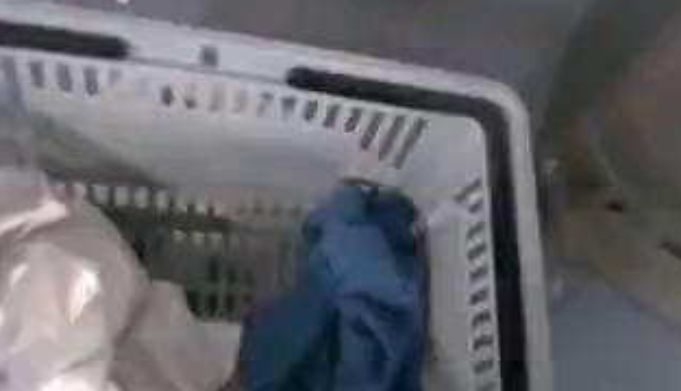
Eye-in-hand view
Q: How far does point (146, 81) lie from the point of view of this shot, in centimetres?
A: 48.6 centimetres
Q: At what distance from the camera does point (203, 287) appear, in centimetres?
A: 62.5 centimetres
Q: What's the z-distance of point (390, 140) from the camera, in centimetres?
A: 53.6 centimetres
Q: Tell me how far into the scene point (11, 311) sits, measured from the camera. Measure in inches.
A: 18.7 inches
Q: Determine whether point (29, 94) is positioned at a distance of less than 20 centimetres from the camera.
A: no
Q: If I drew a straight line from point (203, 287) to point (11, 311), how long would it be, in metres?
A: 0.178 metres
